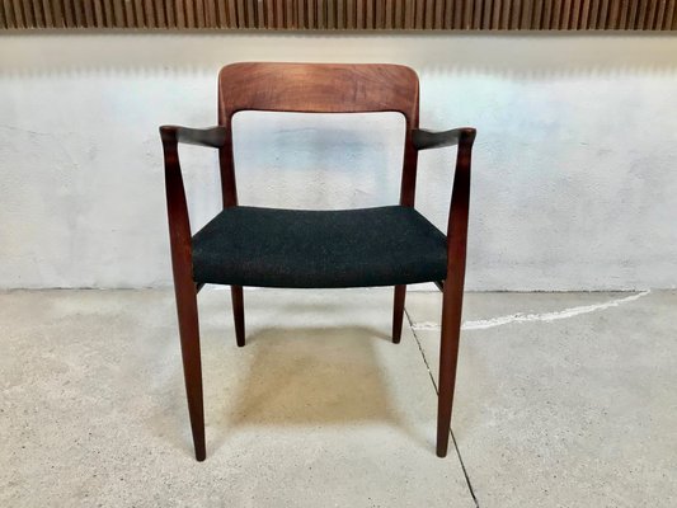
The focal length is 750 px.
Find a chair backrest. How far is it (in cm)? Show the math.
Location: (318, 100)
Opposite edges: (219, 103), (417, 103)
Apparent size = 417 - 219 = 198 px
Physical size: about 42.8 cm
Depth = focal length * physical size / apparent size = 750 * 42.8 / 198 = 162.1 cm
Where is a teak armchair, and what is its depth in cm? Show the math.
Location: (316, 231)
Opposite edges: (168, 205), (465, 227)
Apparent size = sqrt((465 - 168)^2 + (227 - 205)^2) = 298 px
Physical size: about 55.2 cm
Depth = focal length * physical size / apparent size = 750 * 55.2 / 298 = 138.9 cm
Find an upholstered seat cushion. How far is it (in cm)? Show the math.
Location: (318, 247)
Opposite edges: (193, 249), (445, 247)
Apparent size = sqrt((445 - 193)^2 + (249 - 247)^2) = 252 px
Physical size: about 45.4 cm
Depth = focal length * physical size / apparent size = 750 * 45.4 / 252 = 135.1 cm
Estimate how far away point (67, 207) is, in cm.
203.0
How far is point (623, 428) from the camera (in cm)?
151.6
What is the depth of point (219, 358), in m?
1.75
